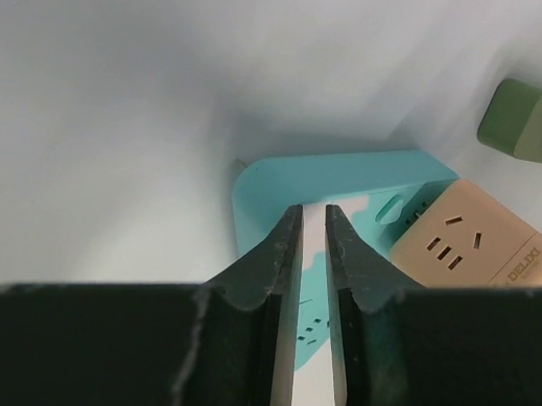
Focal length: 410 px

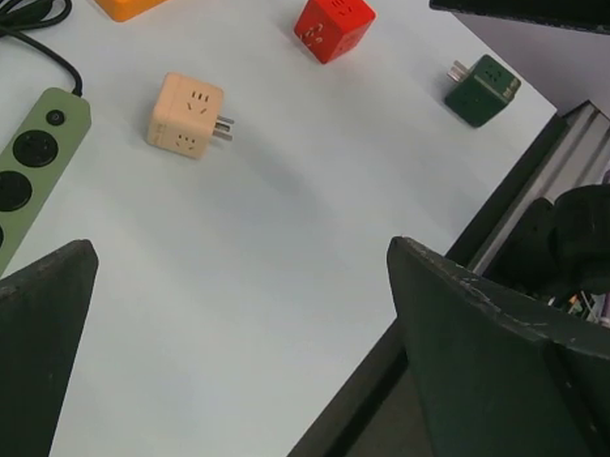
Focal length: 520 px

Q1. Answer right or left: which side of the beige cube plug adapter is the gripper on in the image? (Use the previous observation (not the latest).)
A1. left

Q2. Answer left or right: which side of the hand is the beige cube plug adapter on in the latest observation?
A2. left

